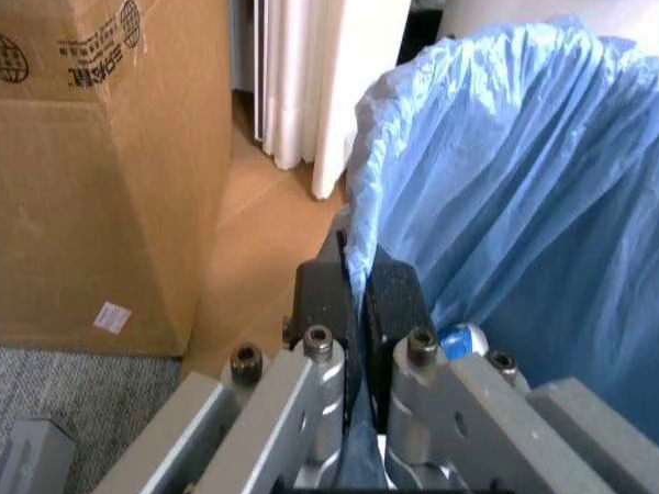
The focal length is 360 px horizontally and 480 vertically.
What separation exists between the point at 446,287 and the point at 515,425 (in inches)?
7.98

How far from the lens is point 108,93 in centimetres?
24.6

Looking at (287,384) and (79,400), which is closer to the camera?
(287,384)

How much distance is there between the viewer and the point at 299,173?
63.8 cm

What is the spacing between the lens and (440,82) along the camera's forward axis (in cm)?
14.9

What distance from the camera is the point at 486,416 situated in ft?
0.215

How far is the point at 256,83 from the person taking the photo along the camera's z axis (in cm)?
57.1

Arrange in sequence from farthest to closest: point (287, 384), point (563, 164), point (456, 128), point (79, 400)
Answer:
point (79, 400), point (563, 164), point (456, 128), point (287, 384)

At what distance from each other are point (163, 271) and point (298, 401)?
0.341 metres

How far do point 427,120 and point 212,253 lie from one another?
443mm

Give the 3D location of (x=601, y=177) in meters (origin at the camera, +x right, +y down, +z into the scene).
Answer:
(0.148, -0.028, 0.197)

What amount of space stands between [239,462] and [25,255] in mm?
382

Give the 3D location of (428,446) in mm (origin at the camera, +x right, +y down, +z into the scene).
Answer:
(25, 37, 88)

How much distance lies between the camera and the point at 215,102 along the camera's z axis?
0.483m

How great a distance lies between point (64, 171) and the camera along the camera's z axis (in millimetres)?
271

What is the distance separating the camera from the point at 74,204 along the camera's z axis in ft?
0.962

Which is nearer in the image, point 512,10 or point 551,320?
point 551,320
